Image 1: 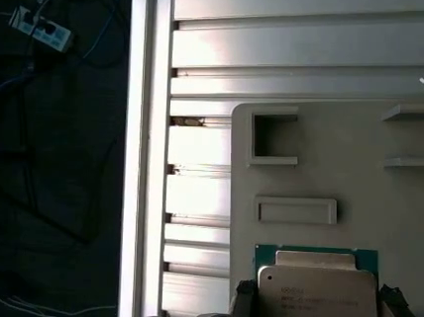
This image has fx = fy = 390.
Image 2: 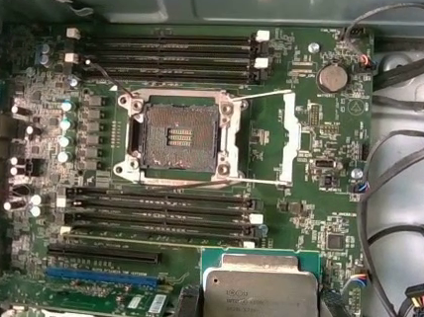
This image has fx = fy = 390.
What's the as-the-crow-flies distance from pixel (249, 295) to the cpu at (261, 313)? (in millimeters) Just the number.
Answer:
8
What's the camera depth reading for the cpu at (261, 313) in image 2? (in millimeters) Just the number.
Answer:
150
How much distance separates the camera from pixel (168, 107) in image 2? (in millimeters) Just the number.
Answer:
305
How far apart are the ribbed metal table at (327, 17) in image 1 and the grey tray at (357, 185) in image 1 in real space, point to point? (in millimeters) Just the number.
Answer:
125
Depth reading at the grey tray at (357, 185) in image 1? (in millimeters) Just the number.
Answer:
282
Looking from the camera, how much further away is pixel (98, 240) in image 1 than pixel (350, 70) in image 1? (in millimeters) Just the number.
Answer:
893
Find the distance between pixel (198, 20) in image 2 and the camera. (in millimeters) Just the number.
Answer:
303
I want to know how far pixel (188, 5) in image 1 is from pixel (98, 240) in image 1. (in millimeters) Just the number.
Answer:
1004
